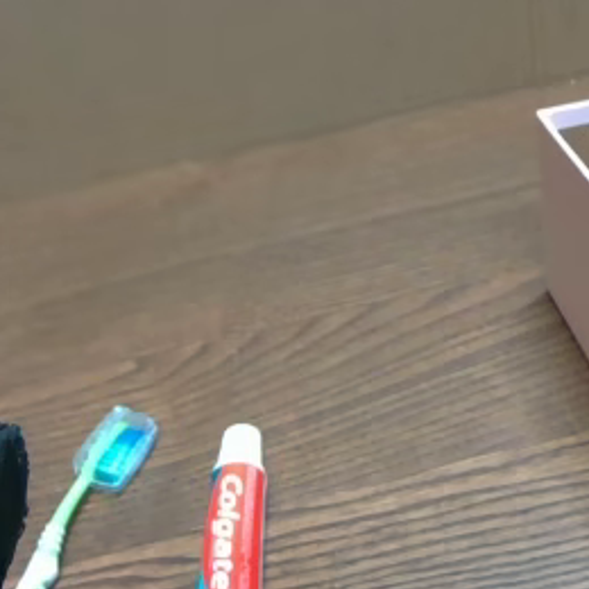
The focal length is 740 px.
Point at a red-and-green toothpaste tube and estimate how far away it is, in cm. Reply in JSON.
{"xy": [223, 569], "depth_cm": 25.8}
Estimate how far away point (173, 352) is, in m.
0.397
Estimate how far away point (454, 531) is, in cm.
27.6
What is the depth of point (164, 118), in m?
0.590
